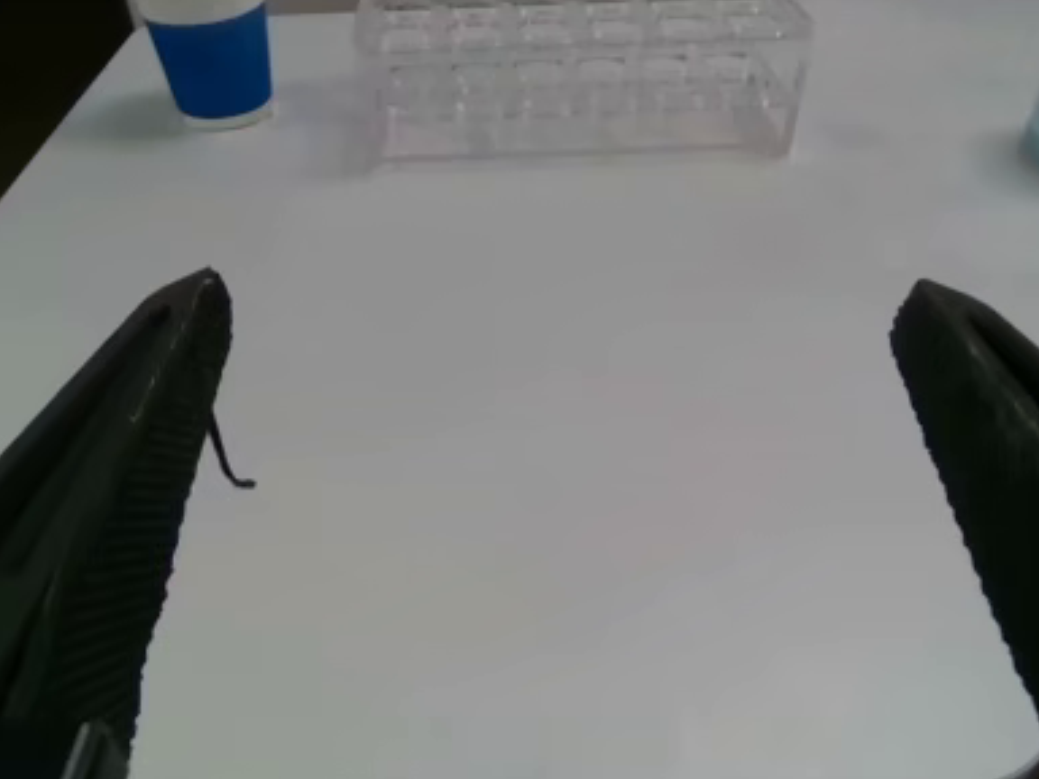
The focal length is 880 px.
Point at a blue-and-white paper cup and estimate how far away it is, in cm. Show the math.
Position in the image: (204, 14)
Opposite edges: (162, 61), (267, 17)
Size in the image = √((267 − 162)² + (61 − 17)²) = 114 px
Physical size ≈ 6.6 cm
Depth = focal length × physical size ÷ size in the image = 880 × 6.6 ÷ 114 = 50.9 cm
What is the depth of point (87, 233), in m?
0.446
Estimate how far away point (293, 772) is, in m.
0.240
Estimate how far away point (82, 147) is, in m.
0.519
